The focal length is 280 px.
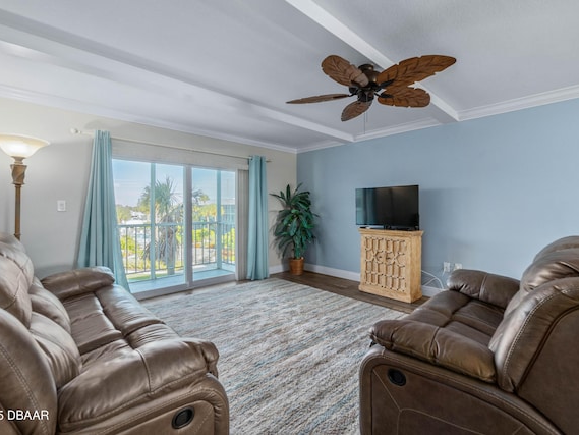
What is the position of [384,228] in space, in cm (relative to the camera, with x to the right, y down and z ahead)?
(142, 17, 419)

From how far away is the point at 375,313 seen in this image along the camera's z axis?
130 inches

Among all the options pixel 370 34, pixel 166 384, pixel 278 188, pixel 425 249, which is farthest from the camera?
pixel 278 188

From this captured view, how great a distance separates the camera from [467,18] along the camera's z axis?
1.84m

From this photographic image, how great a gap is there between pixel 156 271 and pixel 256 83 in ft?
10.4

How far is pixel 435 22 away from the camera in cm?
188

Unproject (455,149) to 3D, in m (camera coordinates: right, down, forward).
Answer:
(2.20, -0.91, 3.71)

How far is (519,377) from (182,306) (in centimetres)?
340

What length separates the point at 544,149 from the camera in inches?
121

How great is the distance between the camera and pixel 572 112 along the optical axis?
292 cm

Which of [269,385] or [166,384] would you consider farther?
[269,385]

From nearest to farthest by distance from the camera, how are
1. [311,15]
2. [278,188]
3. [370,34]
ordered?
[311,15], [370,34], [278,188]

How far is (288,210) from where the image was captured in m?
5.41

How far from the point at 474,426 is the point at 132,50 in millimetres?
3097

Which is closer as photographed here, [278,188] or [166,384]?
[166,384]

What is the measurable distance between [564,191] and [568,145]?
0.48m

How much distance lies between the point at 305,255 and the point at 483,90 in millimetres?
3896

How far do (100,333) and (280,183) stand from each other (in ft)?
13.6

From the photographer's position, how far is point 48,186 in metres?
3.20

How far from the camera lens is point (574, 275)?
1085mm

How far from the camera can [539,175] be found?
3.12m

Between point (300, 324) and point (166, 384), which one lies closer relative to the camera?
point (166, 384)

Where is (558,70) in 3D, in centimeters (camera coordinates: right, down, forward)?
(242, -132, 250)
